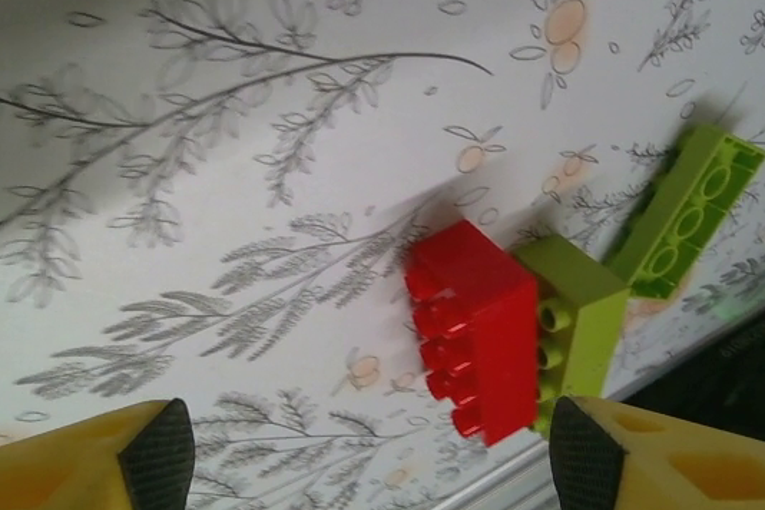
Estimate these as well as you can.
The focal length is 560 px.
### Is a small rightward camera yaw a good way to centre the green lego located at (x=662, y=241)?
Yes

### Which side of the photo is the green lego located at (x=662, y=241) on, right or left?
Right

